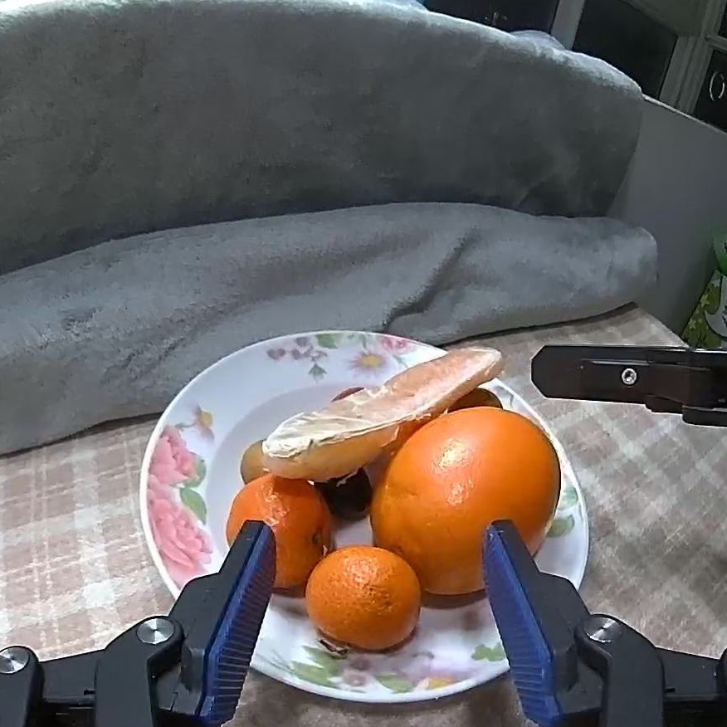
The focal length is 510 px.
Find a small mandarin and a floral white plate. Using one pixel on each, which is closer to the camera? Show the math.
Small mandarin: at (363, 598), depth ≈ 14.0 cm
Floral white plate: at (191, 480), depth ≈ 18.7 cm
Comparison: 14.0 < 18.7
Closer: small mandarin
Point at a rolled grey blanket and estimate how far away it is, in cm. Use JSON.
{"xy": [191, 298], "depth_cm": 22.9}
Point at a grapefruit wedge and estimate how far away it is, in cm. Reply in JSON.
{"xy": [382, 410], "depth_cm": 18.3}
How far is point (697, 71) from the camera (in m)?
1.308
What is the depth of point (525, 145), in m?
0.315
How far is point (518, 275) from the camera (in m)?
0.323
